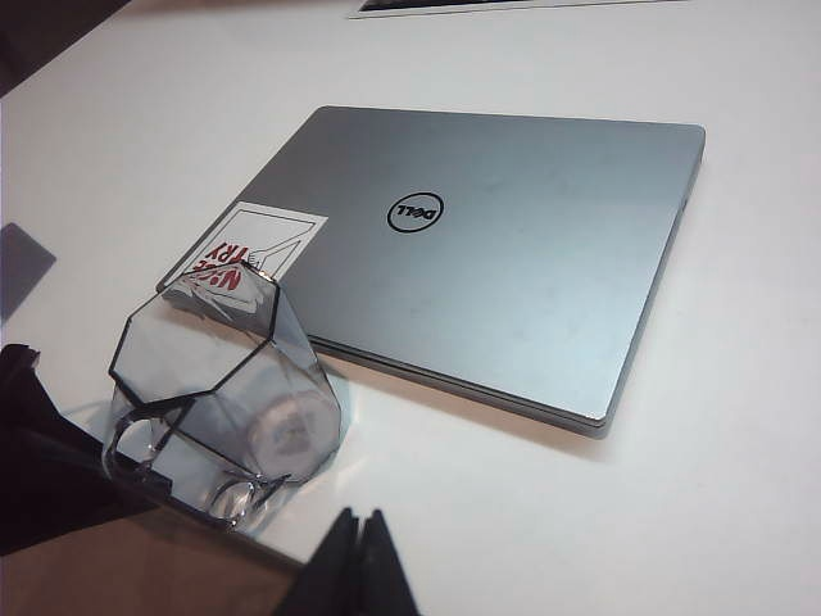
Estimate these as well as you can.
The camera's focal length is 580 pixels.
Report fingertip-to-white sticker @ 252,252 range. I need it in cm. ~35.1 cm
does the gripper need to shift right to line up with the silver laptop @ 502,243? yep
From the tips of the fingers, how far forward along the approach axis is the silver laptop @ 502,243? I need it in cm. ~26.6 cm
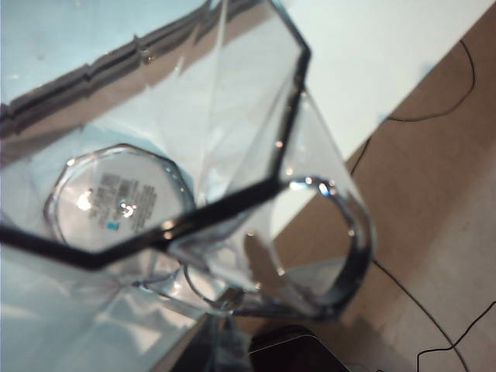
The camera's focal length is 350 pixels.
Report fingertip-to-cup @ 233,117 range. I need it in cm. ~11.6 cm
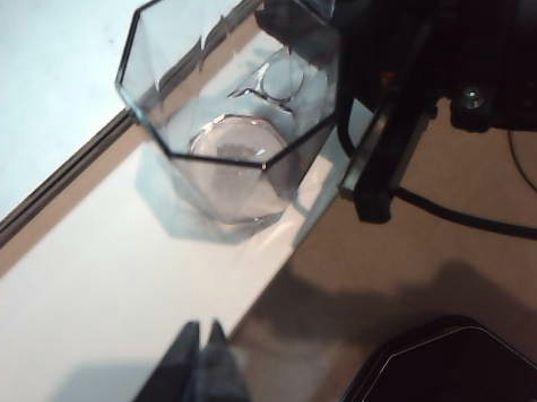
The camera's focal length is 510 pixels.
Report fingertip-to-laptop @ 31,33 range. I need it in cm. ~23.3 cm
